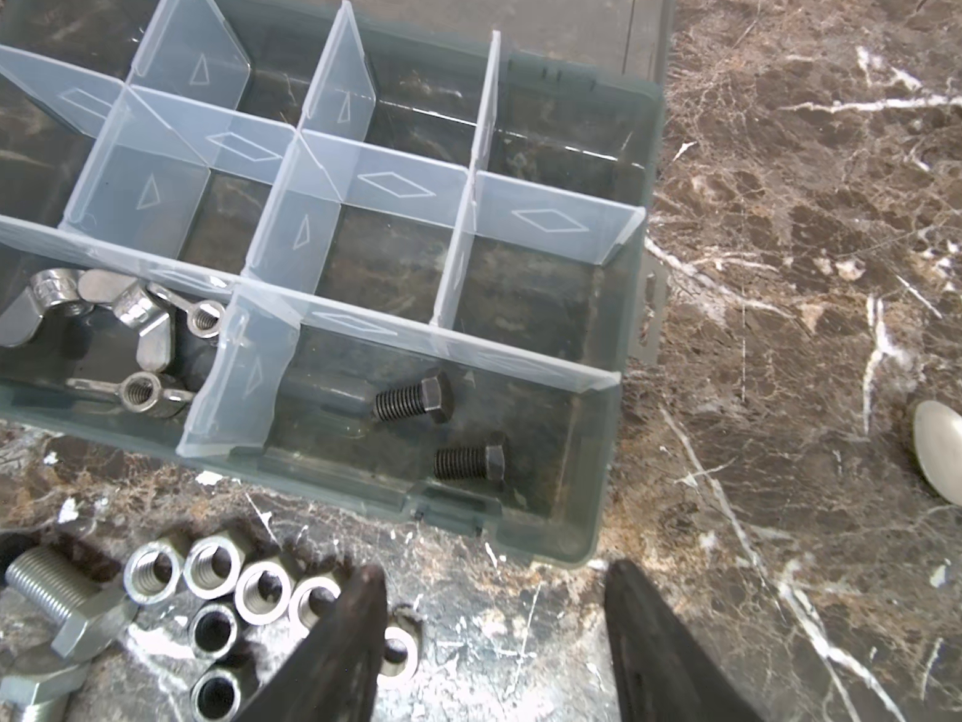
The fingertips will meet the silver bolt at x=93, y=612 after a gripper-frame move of 0.158 m left, 0.074 m down and 0.043 m forward.
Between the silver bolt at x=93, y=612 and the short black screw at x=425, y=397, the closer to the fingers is the short black screw.
